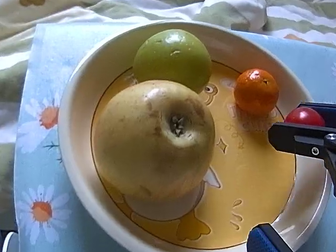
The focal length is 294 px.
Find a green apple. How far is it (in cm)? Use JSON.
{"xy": [172, 58], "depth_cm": 18.6}
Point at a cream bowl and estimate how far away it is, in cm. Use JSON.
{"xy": [76, 153], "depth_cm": 17.2}
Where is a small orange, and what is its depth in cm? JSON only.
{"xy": [256, 90], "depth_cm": 20.4}
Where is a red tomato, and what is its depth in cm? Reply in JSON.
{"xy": [304, 117], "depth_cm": 16.3}
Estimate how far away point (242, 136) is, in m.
0.217
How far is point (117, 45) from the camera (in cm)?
21.8
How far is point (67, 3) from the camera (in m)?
0.554
